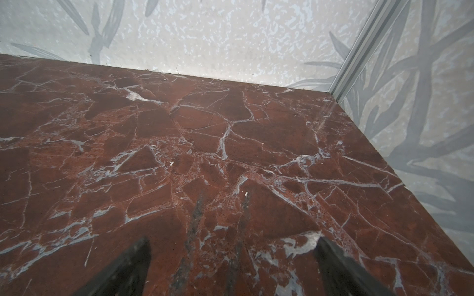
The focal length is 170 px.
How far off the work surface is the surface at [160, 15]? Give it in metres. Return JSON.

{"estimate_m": 0.089}

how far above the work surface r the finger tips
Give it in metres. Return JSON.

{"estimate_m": 0.076}

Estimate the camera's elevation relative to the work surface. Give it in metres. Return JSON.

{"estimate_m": 0.178}

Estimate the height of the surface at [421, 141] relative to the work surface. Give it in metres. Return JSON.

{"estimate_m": 0.030}

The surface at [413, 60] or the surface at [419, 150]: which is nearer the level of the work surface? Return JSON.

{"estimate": "surface at [419, 150]"}

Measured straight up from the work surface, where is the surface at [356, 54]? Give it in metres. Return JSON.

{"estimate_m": 0.082}

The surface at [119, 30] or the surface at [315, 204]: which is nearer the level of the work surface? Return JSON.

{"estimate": "surface at [315, 204]"}

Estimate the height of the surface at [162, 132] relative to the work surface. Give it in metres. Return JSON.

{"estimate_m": 0.000}

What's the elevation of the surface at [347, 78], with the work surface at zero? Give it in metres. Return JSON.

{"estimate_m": 0.034}

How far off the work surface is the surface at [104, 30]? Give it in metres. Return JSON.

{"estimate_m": 0.051}

